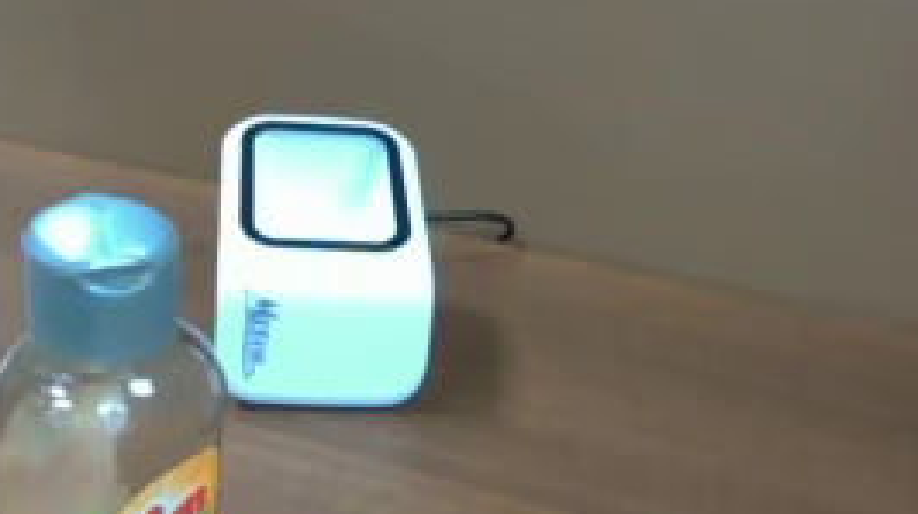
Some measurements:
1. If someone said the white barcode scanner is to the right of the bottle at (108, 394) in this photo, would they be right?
yes
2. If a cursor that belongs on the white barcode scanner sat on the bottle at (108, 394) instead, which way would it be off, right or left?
left
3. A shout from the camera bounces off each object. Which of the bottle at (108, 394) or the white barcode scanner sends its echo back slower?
the white barcode scanner
